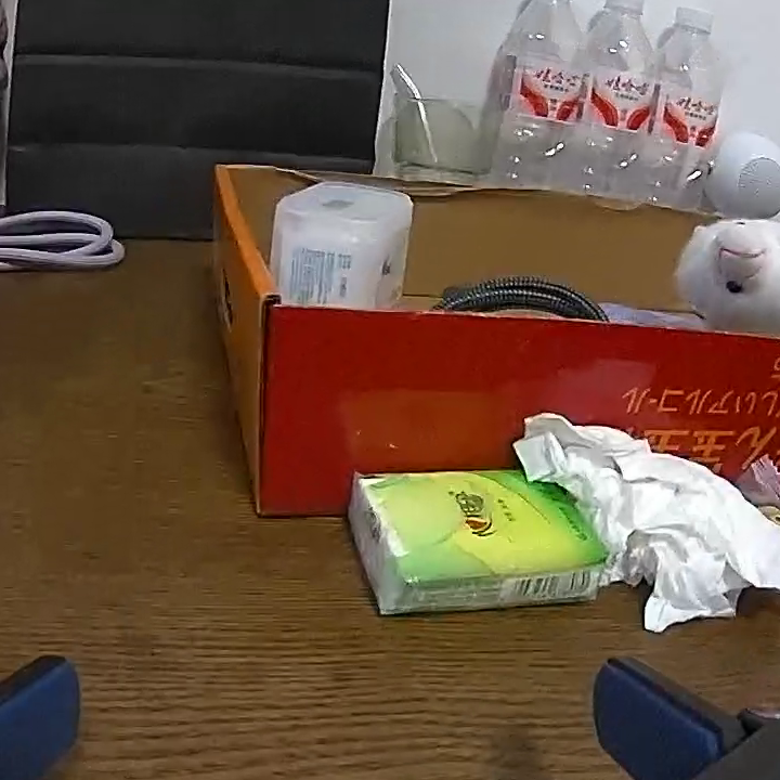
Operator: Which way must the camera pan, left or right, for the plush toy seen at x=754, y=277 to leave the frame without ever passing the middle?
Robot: left
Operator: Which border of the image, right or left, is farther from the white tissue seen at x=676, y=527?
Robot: left
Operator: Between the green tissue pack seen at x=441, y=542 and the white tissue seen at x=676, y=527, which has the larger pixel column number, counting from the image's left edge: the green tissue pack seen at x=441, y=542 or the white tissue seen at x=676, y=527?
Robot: the white tissue
